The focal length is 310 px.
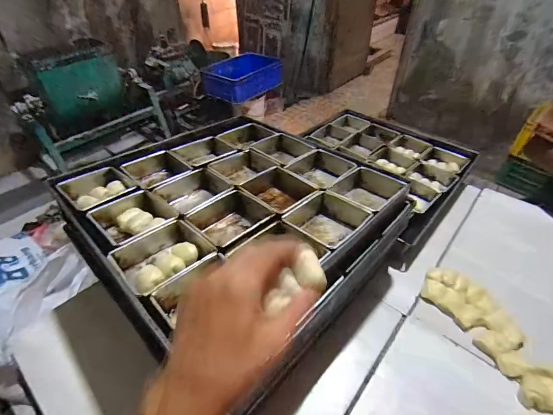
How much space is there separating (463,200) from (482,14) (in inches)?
78.38

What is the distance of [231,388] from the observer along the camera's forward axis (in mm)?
197

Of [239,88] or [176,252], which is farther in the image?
[239,88]

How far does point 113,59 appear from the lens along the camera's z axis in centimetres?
216.3

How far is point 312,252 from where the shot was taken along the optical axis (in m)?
0.271

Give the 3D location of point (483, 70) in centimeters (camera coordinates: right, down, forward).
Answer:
(149.3, -99.0, 220.4)

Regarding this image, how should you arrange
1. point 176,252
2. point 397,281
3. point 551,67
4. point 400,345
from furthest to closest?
point 551,67
point 397,281
point 400,345
point 176,252

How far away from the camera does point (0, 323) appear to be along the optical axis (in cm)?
115.5

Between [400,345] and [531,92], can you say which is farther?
[531,92]

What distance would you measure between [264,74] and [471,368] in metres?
2.585

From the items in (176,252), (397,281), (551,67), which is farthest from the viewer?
(551,67)

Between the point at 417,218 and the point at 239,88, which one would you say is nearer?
the point at 417,218

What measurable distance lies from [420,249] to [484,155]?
2236 mm

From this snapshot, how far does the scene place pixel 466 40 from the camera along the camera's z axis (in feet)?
7.125

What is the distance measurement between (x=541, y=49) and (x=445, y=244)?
2156 millimetres

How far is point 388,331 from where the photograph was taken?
543 mm

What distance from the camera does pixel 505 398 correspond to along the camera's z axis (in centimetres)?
45.4

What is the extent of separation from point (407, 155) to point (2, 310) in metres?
1.558

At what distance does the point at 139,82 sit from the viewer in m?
2.364

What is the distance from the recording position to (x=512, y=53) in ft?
6.821

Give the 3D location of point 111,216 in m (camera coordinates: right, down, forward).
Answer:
(-0.278, 0.016, 0.513)

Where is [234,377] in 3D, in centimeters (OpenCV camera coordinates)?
(-2.7, 11.1, 19.9)

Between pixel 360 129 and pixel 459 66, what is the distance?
1.832m
